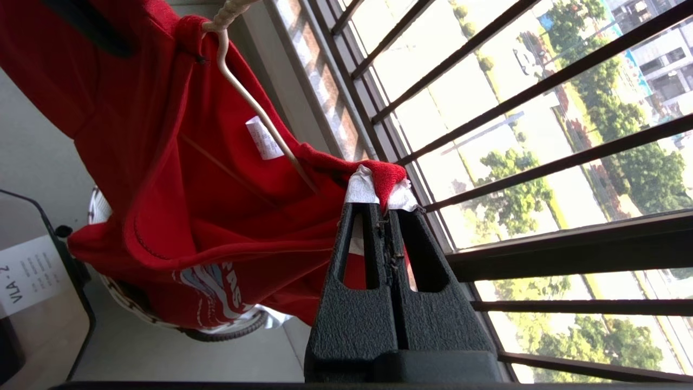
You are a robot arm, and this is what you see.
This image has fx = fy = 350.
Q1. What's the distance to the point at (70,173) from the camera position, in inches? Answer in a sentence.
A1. From the lens, the point at (70,173) is about 34.1 in away.

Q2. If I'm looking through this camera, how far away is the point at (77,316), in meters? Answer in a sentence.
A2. The camera sees the point at (77,316) at a depth of 0.617 m.

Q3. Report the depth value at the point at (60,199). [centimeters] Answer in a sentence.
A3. From the lens, the point at (60,199) is about 84.3 cm away.

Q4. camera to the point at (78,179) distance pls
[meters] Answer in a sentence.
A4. The point at (78,179) sits 0.872 m from the camera.

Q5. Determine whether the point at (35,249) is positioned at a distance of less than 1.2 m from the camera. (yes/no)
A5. Yes

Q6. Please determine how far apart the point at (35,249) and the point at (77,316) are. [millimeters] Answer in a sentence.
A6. The straight-line distance between the point at (35,249) and the point at (77,316) is 136 mm.

